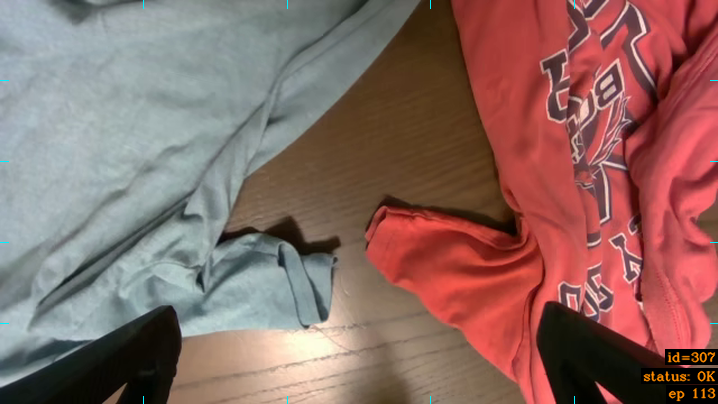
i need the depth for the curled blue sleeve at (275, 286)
28.0 centimeters from the camera.

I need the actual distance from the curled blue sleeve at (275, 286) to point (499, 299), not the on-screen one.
Approximately 16.9 centimeters.

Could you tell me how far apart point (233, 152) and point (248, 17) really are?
Estimated: 9.2 centimeters.

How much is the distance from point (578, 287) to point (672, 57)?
About 19.4 centimeters.

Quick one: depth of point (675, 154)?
The depth is 27.2 centimeters.

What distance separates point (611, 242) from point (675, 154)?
8.0 centimeters or so.

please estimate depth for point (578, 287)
Looks like 26.5 centimeters.

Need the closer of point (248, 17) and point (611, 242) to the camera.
Point (248, 17), by the look of it.

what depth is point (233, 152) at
26.0 centimeters from the camera.

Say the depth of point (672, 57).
I'd say 28.0 centimeters.

